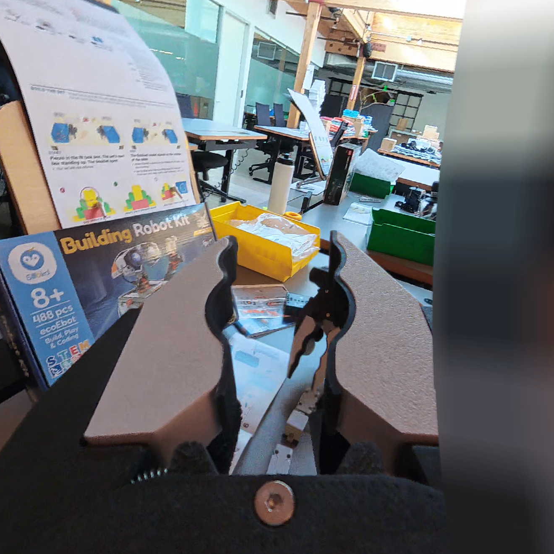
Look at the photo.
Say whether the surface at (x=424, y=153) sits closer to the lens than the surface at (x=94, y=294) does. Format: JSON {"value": false}
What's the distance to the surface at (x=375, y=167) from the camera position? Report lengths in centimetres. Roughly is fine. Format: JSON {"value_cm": 184}
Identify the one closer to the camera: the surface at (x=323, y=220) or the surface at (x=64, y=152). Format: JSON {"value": "surface at (x=64, y=152)"}
